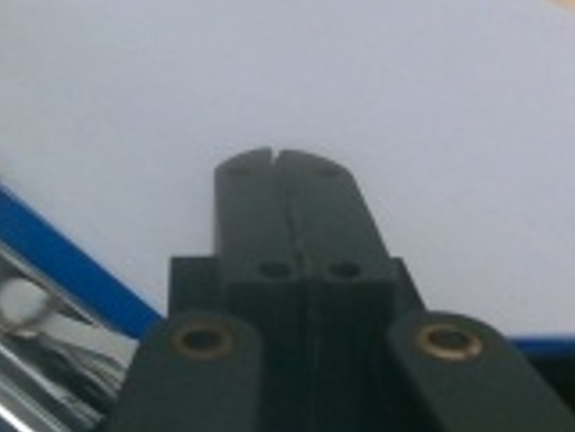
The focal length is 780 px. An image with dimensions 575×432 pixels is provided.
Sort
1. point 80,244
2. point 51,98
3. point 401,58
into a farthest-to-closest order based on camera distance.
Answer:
point 401,58
point 51,98
point 80,244

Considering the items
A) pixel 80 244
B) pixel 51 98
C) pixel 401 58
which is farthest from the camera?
pixel 401 58

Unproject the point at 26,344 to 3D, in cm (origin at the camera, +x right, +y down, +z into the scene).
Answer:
(-4.3, 2.1, 12.4)

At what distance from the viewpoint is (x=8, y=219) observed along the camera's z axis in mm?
154

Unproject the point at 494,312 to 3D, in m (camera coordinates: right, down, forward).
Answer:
(0.048, 0.022, 0.191)

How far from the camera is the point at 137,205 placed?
183mm

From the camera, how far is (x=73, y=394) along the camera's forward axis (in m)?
0.12

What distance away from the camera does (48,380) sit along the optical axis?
0.401 ft

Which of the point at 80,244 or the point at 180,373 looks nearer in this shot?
the point at 180,373

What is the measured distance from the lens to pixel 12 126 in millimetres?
188

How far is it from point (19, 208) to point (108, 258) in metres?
0.02

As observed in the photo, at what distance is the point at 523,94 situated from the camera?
25.2 centimetres

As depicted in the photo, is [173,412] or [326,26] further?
[326,26]

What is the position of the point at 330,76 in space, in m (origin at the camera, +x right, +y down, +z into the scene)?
(0.012, -0.042, 0.234)

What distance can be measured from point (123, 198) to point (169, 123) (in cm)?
3.0

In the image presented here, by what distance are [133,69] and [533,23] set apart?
0.15m

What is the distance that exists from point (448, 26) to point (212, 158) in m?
0.11

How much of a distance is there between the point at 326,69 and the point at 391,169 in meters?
0.04

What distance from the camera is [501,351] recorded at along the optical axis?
7.0 cm

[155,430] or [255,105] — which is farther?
[255,105]

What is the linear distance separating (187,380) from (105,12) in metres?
0.18

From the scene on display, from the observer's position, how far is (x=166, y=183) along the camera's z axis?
0.622 feet

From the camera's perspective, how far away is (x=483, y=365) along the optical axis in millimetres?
68
